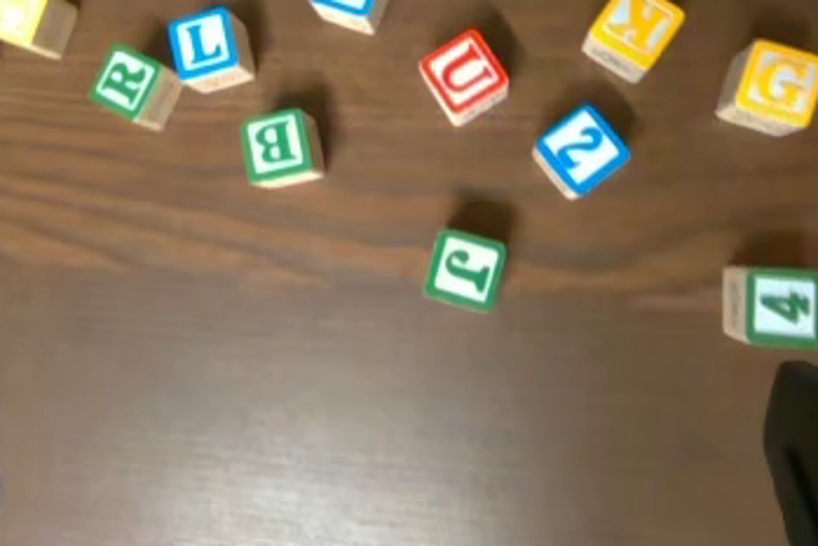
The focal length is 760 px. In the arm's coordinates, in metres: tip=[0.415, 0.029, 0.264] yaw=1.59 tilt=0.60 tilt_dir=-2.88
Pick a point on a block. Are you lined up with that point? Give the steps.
Block: pixel (774, 78)
Where the gripper would land, going straight down: (447, 330)
Error right in the image ≈ 0.139 m
Error up in the image ≈ 0.107 m
Image right, in the arm's axes = (cos(yaw), sin(yaw)) = (cos(1.59), sin(1.59)) = (-0.019, 1.000)
Image up, in the arm's axes = (-sin(yaw), cos(yaw)) = (-1.000, -0.019)
Move = error right * image right + error up * image up = 0.139 * (-0.019, 1.000) + 0.107 * (-1.000, -0.019) = (-0.110, 0.137) m
Goal = tip + move = (0.415, 0.029) + (-0.110, 0.137) = (0.305, 0.166) m
Distance to move = sqrt((-0.110)^2 + 0.137^2) = 0.176 m
Lined up (within 0.02 m)? 0.176 >= 0.02, so no
